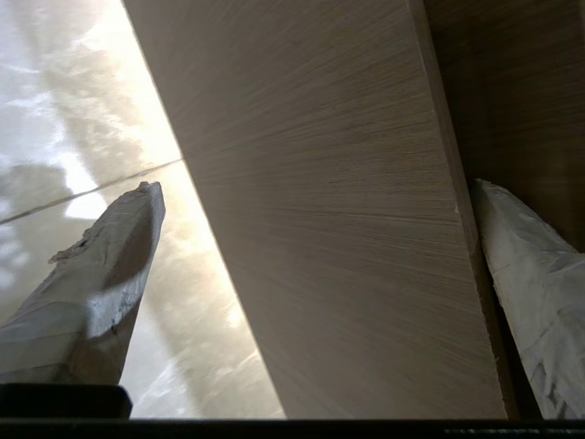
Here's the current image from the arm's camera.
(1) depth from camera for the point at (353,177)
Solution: 15.1 centimetres
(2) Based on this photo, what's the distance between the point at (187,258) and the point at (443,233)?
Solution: 46.5 centimetres
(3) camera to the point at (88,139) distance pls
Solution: 47.6 centimetres
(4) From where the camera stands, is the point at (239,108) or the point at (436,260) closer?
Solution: The point at (436,260)
